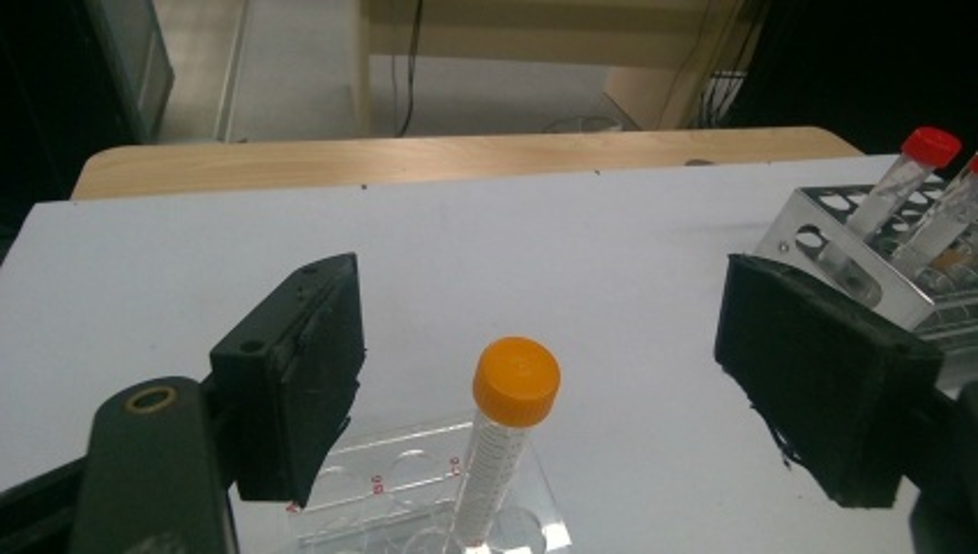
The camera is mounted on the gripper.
Q: camera to the red cap at pixel <933, 144> distance pls
Options: 98.2 cm | 49.3 cm | 195.4 cm | 24.8 cm
A: 24.8 cm
Q: the orange cap at pixel <517, 372>, width
A: 2.0 cm
Q: What's the distance from my viewpoint to the orange cap at pixel <517, 372>?
Options: 12.3 cm | 6.2 cm | 4.4 cm | 8.7 cm
A: 12.3 cm
